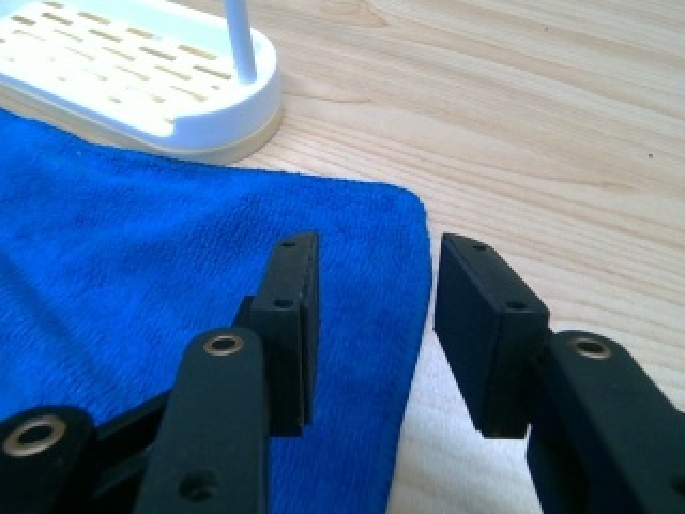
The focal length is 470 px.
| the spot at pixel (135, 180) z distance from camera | 0.180 meters |
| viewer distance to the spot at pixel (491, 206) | 0.178 meters |
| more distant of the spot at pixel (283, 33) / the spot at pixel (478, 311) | The spot at pixel (283, 33) |
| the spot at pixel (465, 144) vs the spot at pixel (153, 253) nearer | The spot at pixel (153, 253) |
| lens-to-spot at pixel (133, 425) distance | 0.065 meters |
